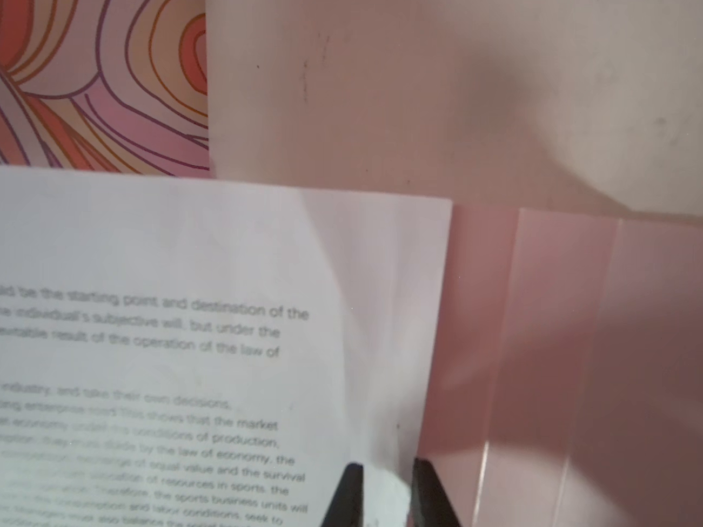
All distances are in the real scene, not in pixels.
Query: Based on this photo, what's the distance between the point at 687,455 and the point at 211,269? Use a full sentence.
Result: Between the point at 687,455 and the point at 211,269, the distance is 0.113 m.
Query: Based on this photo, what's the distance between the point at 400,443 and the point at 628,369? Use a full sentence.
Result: The actual distance between the point at 400,443 and the point at 628,369 is close to 0.059 m.
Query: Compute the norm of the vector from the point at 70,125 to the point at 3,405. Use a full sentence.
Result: The point at 70,125 and the point at 3,405 are 0.460 m apart.
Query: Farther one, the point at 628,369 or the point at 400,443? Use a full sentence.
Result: Looking at the point at 628,369 and the point at 400,443, the one further back is the point at 400,443.
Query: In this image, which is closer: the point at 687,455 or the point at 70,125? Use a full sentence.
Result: For the point at 687,455 versus the point at 70,125, closer to the camera is the point at 687,455.
